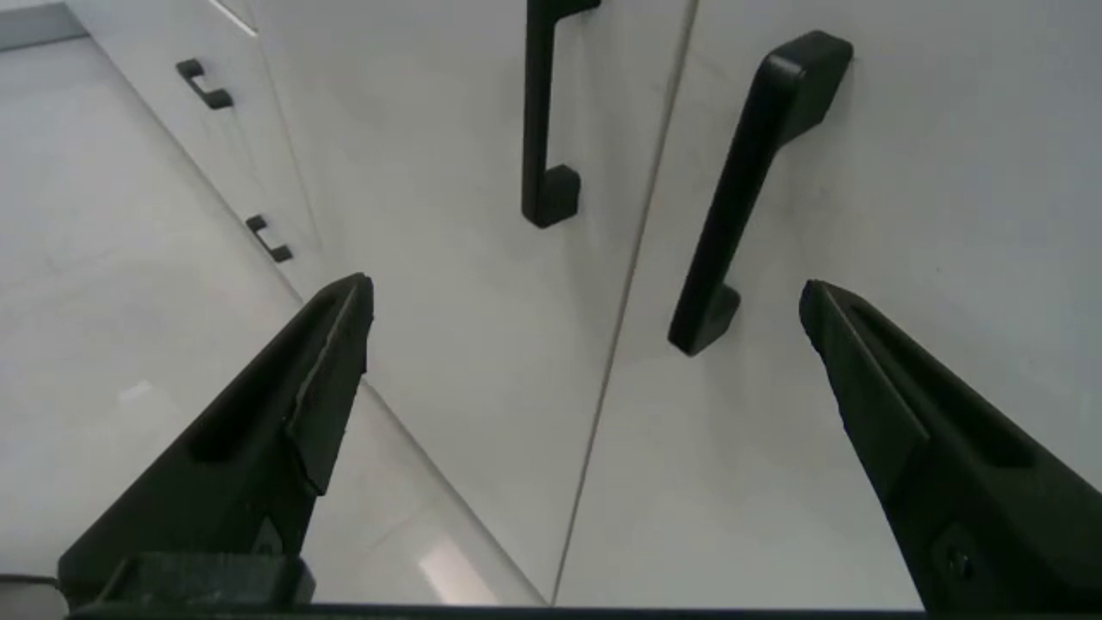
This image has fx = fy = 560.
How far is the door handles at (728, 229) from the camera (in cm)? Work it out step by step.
True size ≈ 9.6 cm
Opposite edges: (675, 345), (819, 32)
Size in the image = √((819 - 675)² + (345 - 32)²) = 345 px
Distance from the camera = focal length · true size / size in the image = 560 · 9.6 / 345 = 15.6 cm
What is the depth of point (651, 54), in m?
0.165
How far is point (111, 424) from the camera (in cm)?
78.3
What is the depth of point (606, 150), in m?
0.198
